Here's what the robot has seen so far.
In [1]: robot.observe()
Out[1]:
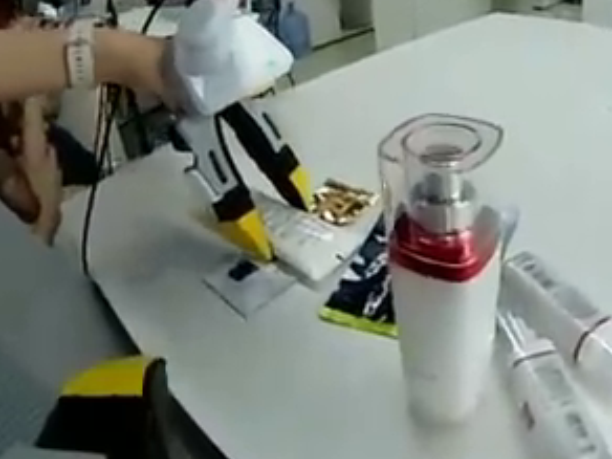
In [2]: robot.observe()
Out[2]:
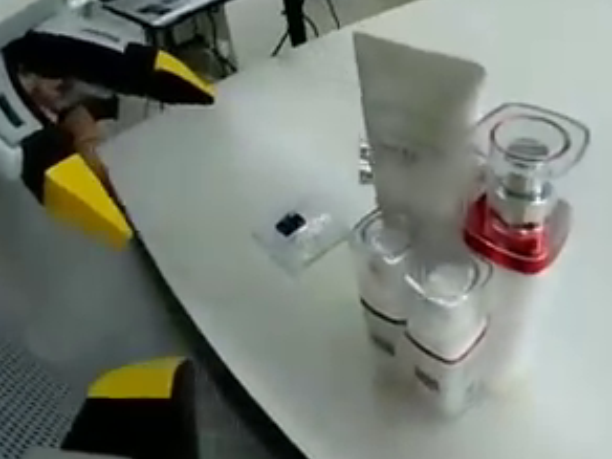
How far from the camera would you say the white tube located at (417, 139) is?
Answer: 16.2 cm from the camera.
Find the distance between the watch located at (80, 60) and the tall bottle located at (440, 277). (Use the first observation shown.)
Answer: Roughly 29.4 cm in a straight line.
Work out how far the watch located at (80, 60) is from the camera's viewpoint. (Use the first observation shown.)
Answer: 28.6 cm or so.
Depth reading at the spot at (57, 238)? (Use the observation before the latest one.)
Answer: About 46.5 cm from the camera.
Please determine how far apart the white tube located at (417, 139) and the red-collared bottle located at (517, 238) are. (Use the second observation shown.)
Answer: Just about 5.3 cm.
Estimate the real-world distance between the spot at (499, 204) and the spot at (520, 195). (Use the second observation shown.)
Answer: Approximately 0.9 cm.
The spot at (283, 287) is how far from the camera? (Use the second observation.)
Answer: Maybe 32.1 cm.
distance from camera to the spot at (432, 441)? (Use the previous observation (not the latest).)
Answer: Roughly 21.5 cm from the viewpoint.
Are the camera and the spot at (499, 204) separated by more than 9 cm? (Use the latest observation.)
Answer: yes
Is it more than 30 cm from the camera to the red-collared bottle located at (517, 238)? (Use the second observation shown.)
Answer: no
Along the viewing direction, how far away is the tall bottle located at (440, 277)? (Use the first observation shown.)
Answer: The tall bottle located at (440, 277) sits about 15.2 cm away.
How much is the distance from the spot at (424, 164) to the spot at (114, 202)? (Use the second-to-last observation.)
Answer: Around 46.1 cm, point to point.
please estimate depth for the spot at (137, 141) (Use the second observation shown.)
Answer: Depth: 53.2 cm.
